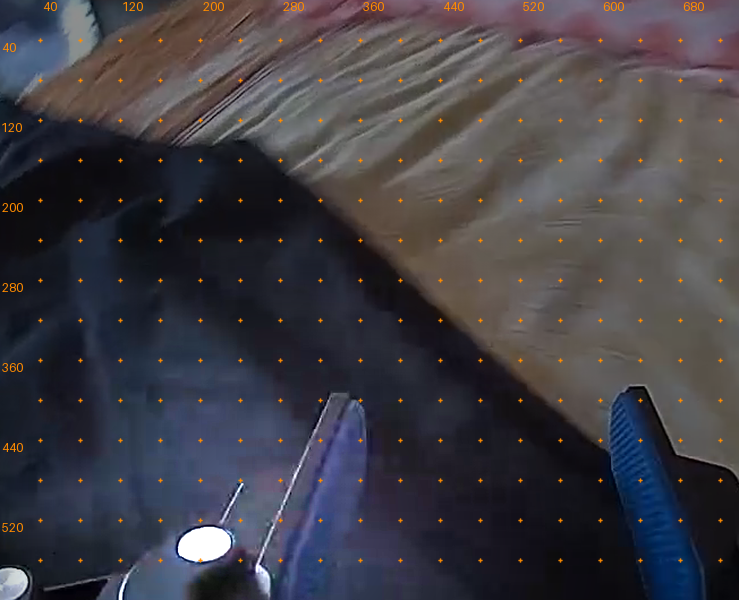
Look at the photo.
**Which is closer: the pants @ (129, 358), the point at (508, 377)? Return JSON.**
{"answer": "point at (508, 377)"}

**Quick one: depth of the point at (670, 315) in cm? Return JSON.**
{"answer_cm": 22.0}

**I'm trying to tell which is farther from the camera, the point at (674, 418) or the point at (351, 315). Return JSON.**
{"answer": "point at (351, 315)"}

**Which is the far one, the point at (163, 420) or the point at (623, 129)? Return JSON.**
{"answer": "point at (623, 129)"}

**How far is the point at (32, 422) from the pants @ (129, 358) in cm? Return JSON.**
{"answer_cm": 5.0}

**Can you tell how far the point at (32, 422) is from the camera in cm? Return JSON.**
{"answer_cm": 24.9}

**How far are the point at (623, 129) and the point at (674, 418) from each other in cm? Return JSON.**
{"answer_cm": 15.8}

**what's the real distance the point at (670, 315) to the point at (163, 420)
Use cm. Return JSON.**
{"answer_cm": 17.7}

